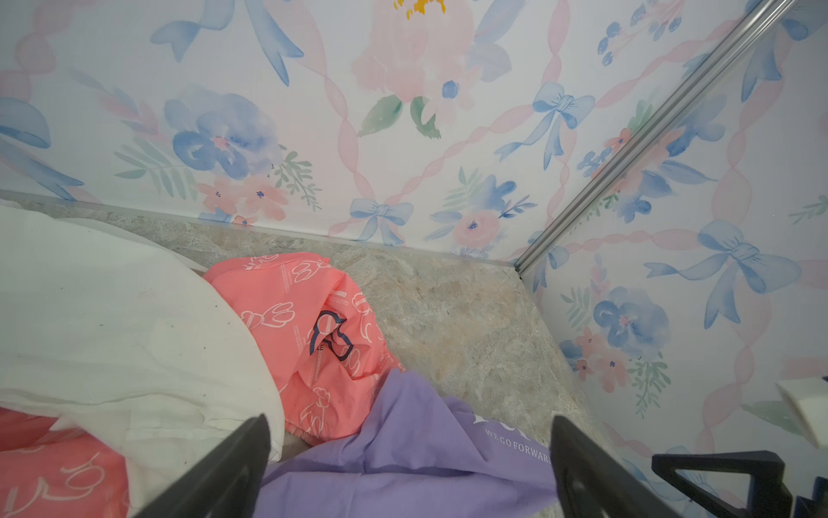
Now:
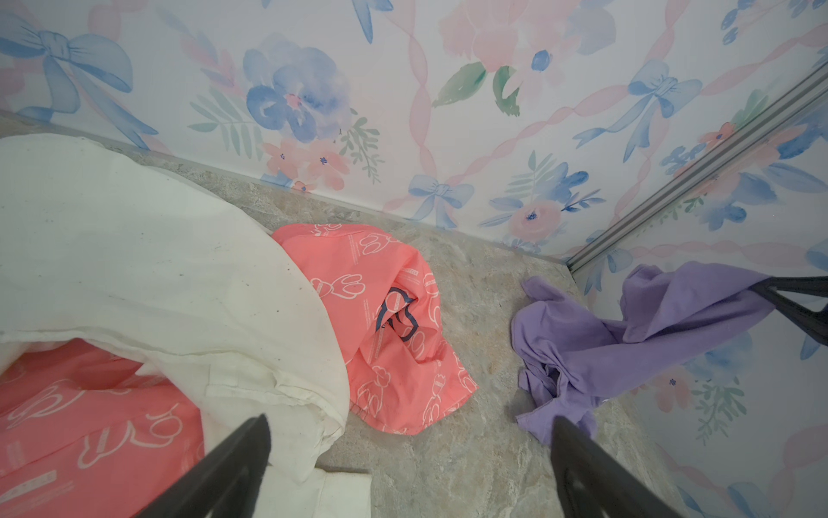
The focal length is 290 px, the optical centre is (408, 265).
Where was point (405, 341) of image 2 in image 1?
[342, 360]
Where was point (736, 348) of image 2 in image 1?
[656, 325]
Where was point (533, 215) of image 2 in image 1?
[474, 224]
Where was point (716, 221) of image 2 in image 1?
[629, 214]
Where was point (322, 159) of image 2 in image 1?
[259, 193]
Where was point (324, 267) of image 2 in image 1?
[255, 300]
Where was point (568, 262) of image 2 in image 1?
[516, 263]
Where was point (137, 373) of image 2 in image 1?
[52, 429]
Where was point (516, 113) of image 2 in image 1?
[438, 136]
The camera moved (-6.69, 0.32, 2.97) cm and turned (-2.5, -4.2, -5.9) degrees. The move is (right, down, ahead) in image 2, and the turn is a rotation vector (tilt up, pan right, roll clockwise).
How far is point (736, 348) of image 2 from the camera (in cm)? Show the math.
Match in image 1: (656, 325)
Lens distortion: small
With the camera's turn undone = (656, 325) rotated by (2.5, 4.2, 5.9) degrees = (685, 343)
Disparity in x = 685 - 736 = -51 px
Pixels from centre = 685 - 408 = 277 px
Depth = (focal length * move right - pixels from centre * move ahead) / disparity = (290 * (-6.69) - 277 * 2.97) / (-51) = (-1940.1 - 822.69) / (-51) = -2762.79 / (-51) = 54.2 cm
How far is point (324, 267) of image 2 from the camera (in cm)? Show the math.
Match in image 1: (255, 300)
Lens distortion: small
With the camera's turn undone = (255, 300) rotated by (2.5, 4.2, 5.9) degrees = (280, 272)
Disparity in x = 280 - 324 = -44 px
Pixels from centre = 280 - 408 = -128 px
Depth = (focal length * move right - pixels from centre * move ahead) / disparity = (290 * (-6.69) - (-128) * 2.97) / (-44) = (-1940.1 - (-380.16)) / (-44) = -1559.94 / (-44) = 35.5 cm
